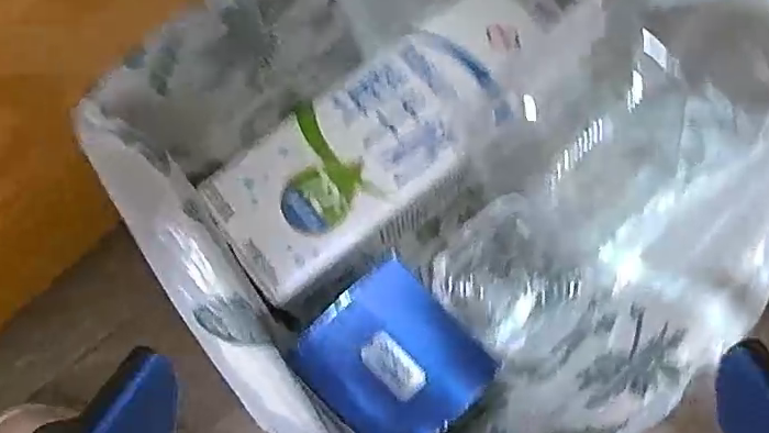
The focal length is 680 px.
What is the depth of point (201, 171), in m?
0.306
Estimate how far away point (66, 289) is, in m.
0.377
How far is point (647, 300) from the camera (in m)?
0.283
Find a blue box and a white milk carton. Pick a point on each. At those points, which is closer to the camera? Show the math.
Blue box: pixel (386, 356), depth ≈ 24.8 cm
White milk carton: pixel (361, 158), depth ≈ 33.7 cm
Compare the depths: 24.8 < 33.7
Answer: blue box
